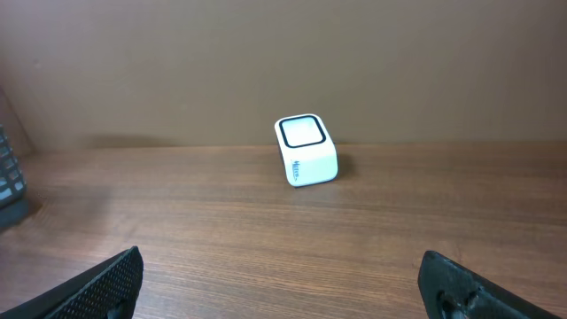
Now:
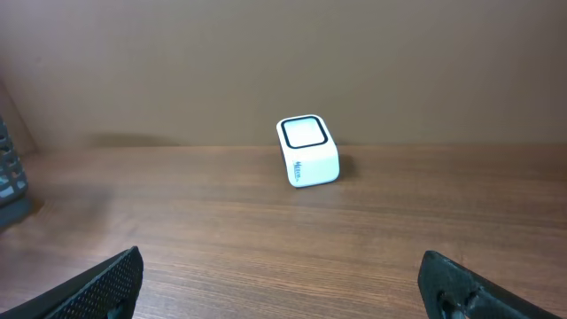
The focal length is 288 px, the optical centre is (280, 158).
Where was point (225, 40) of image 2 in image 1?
[222, 40]
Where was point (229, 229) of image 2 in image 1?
[228, 228]
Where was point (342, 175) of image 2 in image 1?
[340, 174]
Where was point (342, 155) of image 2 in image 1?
[340, 154]
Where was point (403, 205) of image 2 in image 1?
[401, 203]
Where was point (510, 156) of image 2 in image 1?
[508, 153]
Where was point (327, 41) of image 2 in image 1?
[324, 40]
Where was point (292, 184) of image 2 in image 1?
[291, 184]
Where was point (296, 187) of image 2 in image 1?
[294, 186]
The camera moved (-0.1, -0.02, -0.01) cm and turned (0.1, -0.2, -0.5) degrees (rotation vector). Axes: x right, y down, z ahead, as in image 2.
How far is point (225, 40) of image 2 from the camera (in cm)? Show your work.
Match in image 1: (222, 40)
Lens distortion: small
Without the rotation = (222, 40) rotated by (-0.1, 0.2, 0.5) degrees = (224, 40)
Shift in x = 224 − 225 = -1 px, too small to triangulate
Estimated depth ≈ 59.0 cm
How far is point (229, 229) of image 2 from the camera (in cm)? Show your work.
Match in image 1: (228, 228)
Lens distortion: small
Without the rotation = (228, 228) rotated by (-0.1, 0.2, 0.5) degrees = (228, 228)
Shift in x = 228 − 229 = -1 px, too small to triangulate
Estimated depth ≈ 41.2 cm
